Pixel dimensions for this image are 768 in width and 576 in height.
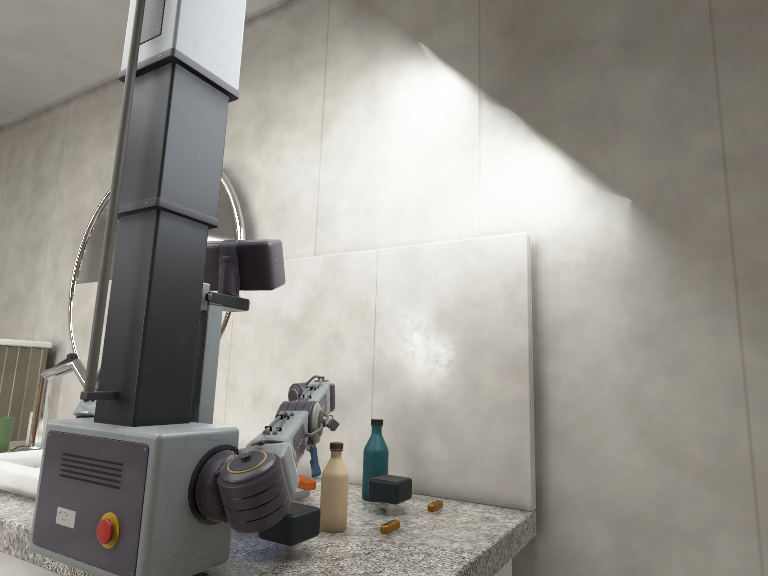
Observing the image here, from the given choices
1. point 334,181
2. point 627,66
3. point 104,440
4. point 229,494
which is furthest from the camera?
point 334,181

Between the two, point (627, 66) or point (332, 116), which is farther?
point (332, 116)

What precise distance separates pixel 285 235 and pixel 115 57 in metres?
1.458

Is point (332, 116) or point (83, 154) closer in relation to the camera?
point (332, 116)

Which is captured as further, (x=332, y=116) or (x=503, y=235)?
(x=332, y=116)

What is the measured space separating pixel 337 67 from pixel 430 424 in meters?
1.312

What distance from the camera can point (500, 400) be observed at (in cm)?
130.7

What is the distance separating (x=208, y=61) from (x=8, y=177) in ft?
9.591

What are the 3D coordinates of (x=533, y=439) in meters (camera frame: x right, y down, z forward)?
(0.373, 0.378, 1.273)

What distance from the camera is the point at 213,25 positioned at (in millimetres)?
938

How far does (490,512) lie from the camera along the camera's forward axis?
3.979 ft

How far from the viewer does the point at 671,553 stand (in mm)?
1122

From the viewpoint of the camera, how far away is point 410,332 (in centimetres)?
147.0

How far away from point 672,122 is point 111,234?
128.3cm

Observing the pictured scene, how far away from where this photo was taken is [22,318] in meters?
2.712

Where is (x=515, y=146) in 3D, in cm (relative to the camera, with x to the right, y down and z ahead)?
(37.9, -40.8, 146.9)

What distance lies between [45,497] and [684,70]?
163.0cm

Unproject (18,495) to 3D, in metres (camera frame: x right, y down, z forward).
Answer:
(-0.881, 0.500, 1.229)

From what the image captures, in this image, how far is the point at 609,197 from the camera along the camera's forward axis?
131.5 centimetres

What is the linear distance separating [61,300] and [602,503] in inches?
100.66

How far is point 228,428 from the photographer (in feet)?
2.693

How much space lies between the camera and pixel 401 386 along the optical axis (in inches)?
57.27

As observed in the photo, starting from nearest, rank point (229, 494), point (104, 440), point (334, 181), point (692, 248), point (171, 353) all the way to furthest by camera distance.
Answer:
point (229, 494) → point (104, 440) → point (171, 353) → point (692, 248) → point (334, 181)
